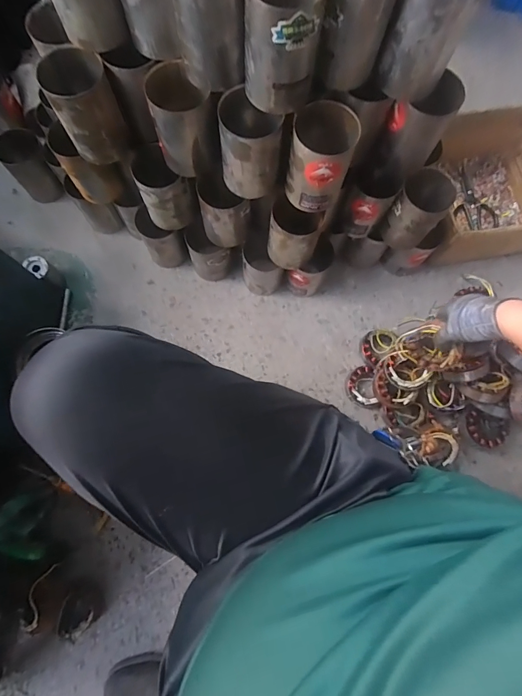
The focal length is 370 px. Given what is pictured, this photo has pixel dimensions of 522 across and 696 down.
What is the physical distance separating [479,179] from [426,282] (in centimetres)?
32.2

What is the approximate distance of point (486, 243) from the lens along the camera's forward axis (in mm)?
778

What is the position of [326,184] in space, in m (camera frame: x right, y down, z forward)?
(0.097, -0.244, 0.560)

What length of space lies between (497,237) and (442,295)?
15.9 centimetres

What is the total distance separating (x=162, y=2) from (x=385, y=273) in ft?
2.111

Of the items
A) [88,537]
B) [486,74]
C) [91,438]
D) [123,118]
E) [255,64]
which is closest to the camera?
[91,438]

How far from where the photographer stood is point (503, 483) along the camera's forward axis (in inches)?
31.48

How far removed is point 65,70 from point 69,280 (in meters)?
0.416

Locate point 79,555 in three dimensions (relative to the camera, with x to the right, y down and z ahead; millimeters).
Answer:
(-339, 389, 701)

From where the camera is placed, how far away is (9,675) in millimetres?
679

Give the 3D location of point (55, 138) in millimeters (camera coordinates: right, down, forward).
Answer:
(-336, -342, 611)

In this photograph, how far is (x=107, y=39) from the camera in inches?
20.30

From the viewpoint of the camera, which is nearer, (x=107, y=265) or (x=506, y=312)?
(x=506, y=312)

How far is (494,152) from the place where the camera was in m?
0.924

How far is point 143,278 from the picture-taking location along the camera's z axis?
861mm

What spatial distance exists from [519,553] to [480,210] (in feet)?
3.099

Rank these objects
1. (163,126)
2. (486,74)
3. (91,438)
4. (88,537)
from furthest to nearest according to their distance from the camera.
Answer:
(486,74) → (88,537) → (163,126) → (91,438)

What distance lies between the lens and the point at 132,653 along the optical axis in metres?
0.681

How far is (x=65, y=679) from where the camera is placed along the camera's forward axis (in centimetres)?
67.4

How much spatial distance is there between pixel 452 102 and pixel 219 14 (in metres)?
0.345

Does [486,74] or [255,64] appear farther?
[486,74]

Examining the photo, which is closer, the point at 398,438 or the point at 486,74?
the point at 398,438

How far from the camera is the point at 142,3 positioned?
0.468 m
